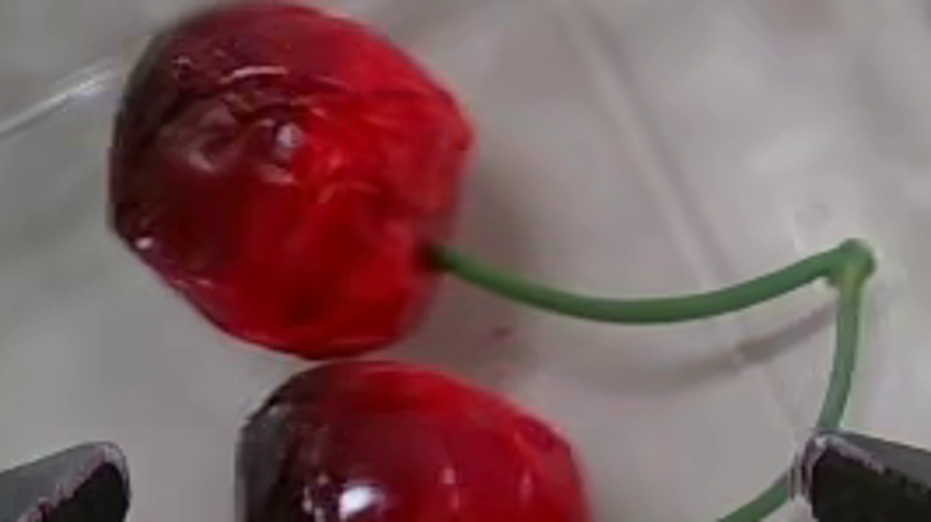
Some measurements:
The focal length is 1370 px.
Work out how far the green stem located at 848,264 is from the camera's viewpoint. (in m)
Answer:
Looks like 0.135 meters.
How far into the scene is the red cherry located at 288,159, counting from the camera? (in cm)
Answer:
Maybe 11.9 centimeters.
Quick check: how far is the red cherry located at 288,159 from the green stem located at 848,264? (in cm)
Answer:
approx 5.7 centimeters
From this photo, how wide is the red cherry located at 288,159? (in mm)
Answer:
Probably around 31 millimeters.
